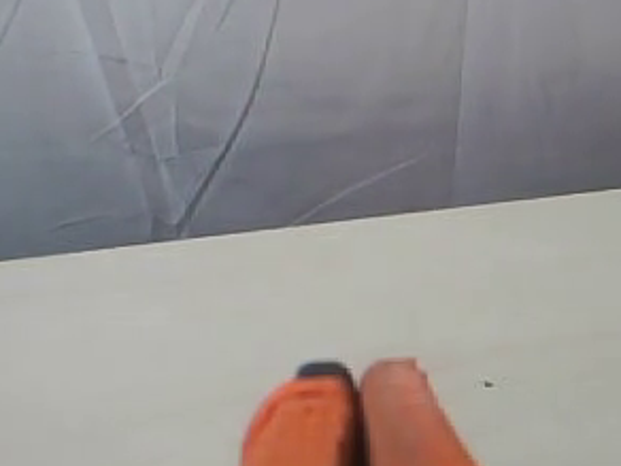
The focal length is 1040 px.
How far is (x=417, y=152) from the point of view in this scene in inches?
35.52

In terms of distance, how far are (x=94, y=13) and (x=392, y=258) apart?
29.0 centimetres

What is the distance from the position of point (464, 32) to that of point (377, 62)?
7.5 cm

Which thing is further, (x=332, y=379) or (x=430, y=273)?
(x=430, y=273)

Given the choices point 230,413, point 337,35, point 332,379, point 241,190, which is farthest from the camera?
point 241,190

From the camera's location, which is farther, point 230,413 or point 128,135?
point 128,135

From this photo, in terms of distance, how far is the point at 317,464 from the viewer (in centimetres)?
9.3

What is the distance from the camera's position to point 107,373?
63.2 centimetres

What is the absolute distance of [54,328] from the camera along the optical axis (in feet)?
2.194

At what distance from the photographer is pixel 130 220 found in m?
0.897

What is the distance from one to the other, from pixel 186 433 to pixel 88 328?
0.381 feet

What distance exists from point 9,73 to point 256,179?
0.712 ft

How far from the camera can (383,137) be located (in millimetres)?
887

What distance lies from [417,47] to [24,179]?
0.339 meters

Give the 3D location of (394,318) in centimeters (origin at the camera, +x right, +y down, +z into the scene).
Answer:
(5.4, 5.5, 68.0)

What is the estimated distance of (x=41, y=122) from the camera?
834mm

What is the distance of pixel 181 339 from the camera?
2.164 feet

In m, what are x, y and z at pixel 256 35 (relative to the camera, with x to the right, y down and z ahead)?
(-0.042, -0.155, 0.811)

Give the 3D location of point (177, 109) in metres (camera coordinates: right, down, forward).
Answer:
(-0.107, -0.099, 0.841)

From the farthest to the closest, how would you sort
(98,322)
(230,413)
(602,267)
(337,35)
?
(337,35)
(602,267)
(98,322)
(230,413)

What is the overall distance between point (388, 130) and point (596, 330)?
0.286 m

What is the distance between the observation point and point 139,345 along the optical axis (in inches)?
25.72

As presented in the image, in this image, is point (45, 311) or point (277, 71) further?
point (277, 71)
